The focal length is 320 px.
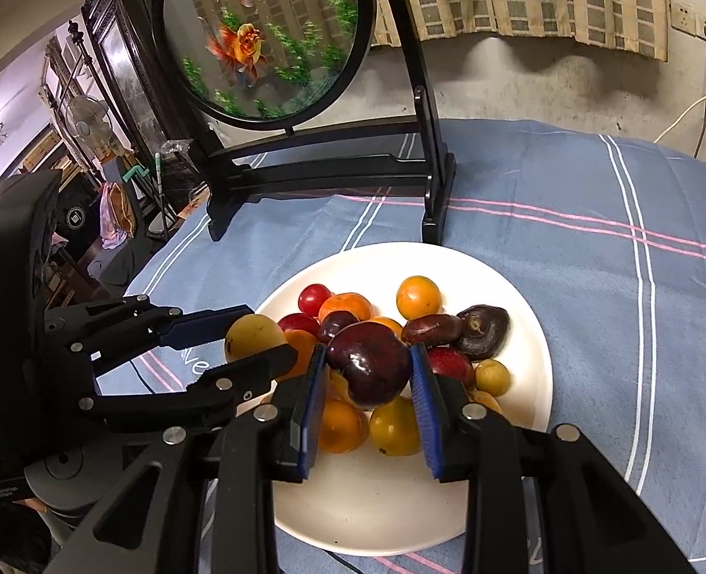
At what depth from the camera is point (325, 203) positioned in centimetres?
40.9

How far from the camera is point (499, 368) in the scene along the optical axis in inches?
7.43

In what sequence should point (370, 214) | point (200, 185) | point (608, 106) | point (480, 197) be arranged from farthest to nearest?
point (200, 185) > point (608, 106) > point (370, 214) > point (480, 197)

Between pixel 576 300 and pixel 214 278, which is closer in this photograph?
pixel 576 300

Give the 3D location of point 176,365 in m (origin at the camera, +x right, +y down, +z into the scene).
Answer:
(-0.206, 0.093, 0.319)

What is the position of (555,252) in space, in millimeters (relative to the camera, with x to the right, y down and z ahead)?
(182, -30, 240)

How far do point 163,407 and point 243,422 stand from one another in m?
0.046

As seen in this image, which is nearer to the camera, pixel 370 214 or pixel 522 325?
pixel 522 325

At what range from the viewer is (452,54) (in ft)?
2.228

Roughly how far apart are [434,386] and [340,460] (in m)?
0.155

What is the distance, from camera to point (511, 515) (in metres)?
0.042

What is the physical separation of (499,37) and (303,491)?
0.982 m

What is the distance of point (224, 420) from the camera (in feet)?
0.351

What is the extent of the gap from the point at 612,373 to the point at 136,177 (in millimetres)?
2071

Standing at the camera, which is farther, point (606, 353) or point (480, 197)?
point (480, 197)

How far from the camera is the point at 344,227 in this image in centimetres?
37.1

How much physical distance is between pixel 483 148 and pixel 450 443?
0.402 metres

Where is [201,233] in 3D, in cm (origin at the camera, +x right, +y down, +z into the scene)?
(-25.3, -8.6, 47.6)

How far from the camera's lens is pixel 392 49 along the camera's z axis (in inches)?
28.37

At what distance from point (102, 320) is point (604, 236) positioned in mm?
384

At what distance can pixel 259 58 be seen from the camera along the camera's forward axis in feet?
0.878

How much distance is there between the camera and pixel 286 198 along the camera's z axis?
17.82 inches

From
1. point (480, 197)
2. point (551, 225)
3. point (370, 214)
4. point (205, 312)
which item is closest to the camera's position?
point (205, 312)
